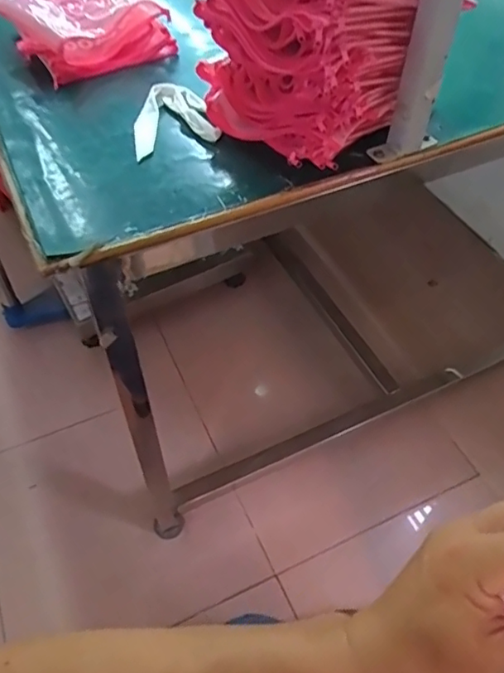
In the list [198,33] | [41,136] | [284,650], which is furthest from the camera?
[198,33]

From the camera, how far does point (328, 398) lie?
1.82m

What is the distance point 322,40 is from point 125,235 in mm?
273

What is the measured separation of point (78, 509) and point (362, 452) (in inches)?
25.08

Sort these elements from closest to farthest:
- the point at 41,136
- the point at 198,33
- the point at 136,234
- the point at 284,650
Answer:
the point at 284,650, the point at 136,234, the point at 41,136, the point at 198,33

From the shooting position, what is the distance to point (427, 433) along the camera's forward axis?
4.139 ft

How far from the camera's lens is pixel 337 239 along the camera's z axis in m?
1.66

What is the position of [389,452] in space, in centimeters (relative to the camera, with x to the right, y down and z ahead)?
(29.7, 25.0, 123.8)

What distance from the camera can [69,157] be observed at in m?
0.70

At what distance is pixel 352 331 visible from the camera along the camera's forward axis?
5.836 feet

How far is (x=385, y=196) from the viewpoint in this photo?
1616mm

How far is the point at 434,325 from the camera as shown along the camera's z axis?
1.75 meters

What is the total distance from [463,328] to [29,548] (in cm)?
132.1

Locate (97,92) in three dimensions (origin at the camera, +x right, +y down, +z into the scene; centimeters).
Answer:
(-22.5, -35.5, 83.0)

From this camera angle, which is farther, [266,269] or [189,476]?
[266,269]

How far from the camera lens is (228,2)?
64.0cm

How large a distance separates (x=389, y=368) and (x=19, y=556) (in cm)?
115.2

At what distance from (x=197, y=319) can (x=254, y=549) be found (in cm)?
64.4

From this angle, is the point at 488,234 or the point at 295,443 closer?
the point at 295,443

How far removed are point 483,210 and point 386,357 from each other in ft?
1.80

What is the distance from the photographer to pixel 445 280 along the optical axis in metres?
1.71

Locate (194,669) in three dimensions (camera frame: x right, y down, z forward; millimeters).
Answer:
(-30, 173, 298)

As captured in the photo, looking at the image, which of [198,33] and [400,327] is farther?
[400,327]
